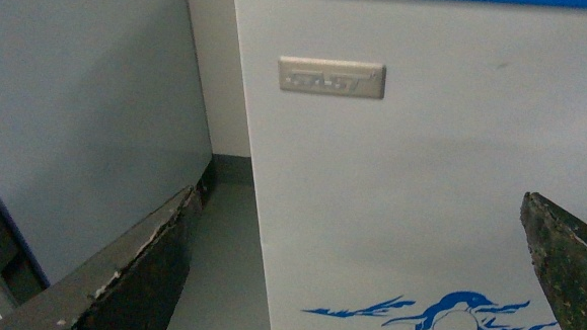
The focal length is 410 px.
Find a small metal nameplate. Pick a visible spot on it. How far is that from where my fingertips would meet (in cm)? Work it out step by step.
Where the fingertips would meet: at (359, 204), depth ≈ 10.2 cm
Small metal nameplate: at (332, 77), depth ≈ 27.8 cm
Ahead = object depth - fingertip depth = 27.8 - 10.2 = 17.6 cm
Right of the fingertips ≈ -0.3 cm
Down from the fingertips ≈ -5.0 cm
Straight-line distance = √(ahead² + right² + down²) = √(17.6² + (-0.3)² + (-5.0)²) = 18.3 cm
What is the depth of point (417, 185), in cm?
31.2
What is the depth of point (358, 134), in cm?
29.7
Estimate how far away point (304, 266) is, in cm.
38.9
